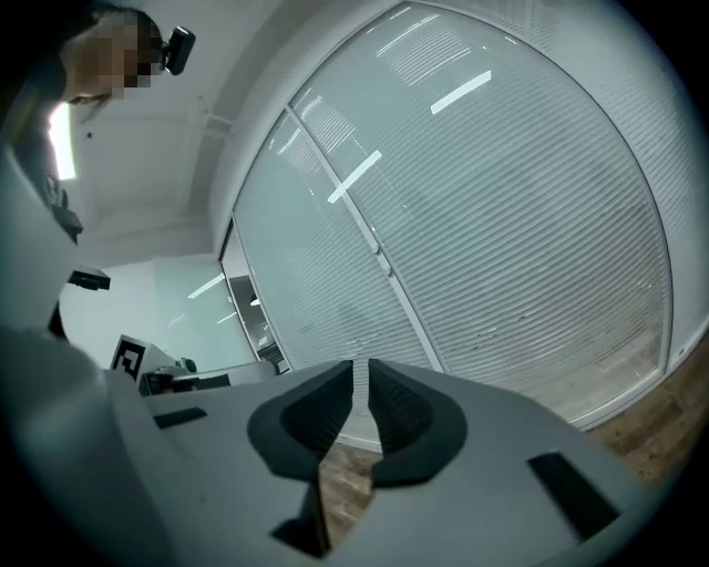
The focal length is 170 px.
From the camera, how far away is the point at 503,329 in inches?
18.39

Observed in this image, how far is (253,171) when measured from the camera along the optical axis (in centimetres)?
113.2

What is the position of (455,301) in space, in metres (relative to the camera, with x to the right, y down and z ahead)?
(0.367, 0.075, 0.555)

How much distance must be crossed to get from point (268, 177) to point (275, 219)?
34.5cm

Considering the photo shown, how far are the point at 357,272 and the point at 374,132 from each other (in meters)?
0.643

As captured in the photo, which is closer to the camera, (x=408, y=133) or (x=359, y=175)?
(x=408, y=133)

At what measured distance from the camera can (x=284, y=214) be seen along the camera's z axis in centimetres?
98.7

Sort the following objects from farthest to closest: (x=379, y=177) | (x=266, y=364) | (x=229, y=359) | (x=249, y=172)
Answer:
(x=229, y=359) > (x=249, y=172) > (x=379, y=177) > (x=266, y=364)

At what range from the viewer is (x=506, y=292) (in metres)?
0.451

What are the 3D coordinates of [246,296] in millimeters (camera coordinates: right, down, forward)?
(-1501, 209, 2071)

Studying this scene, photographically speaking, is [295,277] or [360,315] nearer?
[360,315]

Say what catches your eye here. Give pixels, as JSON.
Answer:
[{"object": "blinds", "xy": [532, 220]}]

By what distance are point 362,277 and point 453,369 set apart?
0.559m

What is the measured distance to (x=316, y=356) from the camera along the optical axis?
3.482 feet

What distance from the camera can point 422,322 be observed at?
624 millimetres

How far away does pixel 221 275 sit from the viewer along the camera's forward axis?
6.632 ft

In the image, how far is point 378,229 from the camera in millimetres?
674

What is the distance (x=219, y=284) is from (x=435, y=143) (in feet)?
8.935
